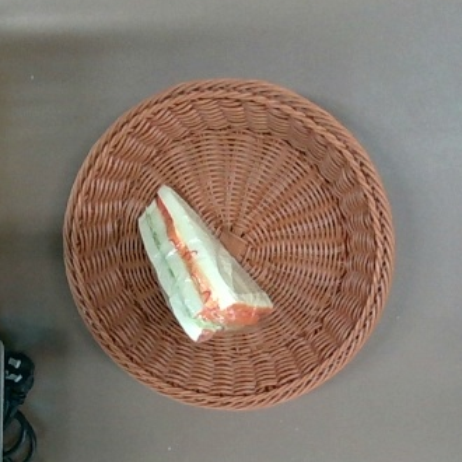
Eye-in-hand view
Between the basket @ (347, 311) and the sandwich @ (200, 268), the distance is 0.15 metres.
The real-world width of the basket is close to 0.29 metres.
